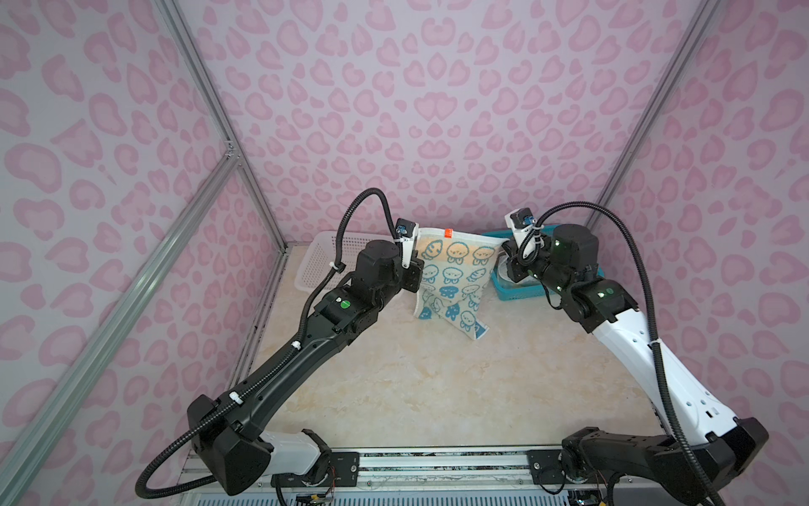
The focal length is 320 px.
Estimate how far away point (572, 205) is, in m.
0.531
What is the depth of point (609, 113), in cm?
89.2
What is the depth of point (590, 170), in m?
1.032
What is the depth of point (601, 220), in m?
1.149
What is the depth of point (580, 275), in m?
0.519
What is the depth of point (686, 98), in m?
0.792
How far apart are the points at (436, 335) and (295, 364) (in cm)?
57.9
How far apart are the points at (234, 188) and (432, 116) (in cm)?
64.2
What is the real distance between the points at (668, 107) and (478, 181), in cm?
53.2
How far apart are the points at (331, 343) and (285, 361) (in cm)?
6.7
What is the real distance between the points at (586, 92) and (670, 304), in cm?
61.9
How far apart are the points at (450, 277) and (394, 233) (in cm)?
25.3
